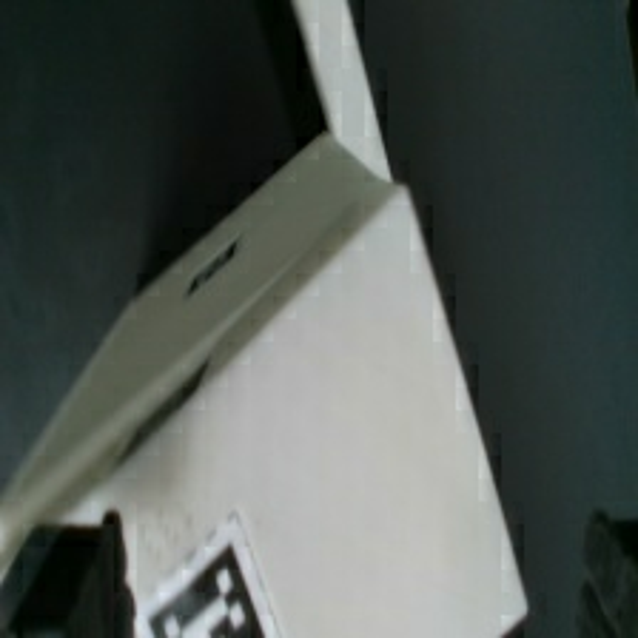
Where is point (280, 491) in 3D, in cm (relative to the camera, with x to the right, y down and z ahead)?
(-0.9, 2.0, 8.9)

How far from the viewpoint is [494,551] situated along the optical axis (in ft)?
0.31

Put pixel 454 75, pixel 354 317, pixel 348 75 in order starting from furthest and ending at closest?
pixel 454 75 > pixel 348 75 > pixel 354 317

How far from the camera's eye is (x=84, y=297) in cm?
24.6

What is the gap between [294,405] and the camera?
87 mm

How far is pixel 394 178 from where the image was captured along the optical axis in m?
0.26

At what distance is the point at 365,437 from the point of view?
9.0cm

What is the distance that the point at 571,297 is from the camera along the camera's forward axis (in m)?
0.28

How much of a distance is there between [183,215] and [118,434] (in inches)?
5.86

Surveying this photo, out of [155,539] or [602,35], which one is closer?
[155,539]

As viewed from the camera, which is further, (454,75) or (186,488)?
(454,75)

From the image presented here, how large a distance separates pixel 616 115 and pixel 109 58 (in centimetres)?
28.3

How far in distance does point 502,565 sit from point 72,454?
0.10 metres

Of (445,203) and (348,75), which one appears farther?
(445,203)

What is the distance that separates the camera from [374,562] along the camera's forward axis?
93 millimetres

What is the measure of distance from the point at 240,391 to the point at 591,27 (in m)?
0.26

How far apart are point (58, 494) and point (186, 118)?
0.16m

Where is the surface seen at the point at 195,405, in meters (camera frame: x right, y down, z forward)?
(-0.024, 0.010, 0.085)

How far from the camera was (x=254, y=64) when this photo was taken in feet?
0.78

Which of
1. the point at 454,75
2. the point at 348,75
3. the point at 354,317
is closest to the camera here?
the point at 354,317

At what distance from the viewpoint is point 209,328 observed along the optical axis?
0.391 feet

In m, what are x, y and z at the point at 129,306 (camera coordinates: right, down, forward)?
(-0.105, -0.002, 0.245)
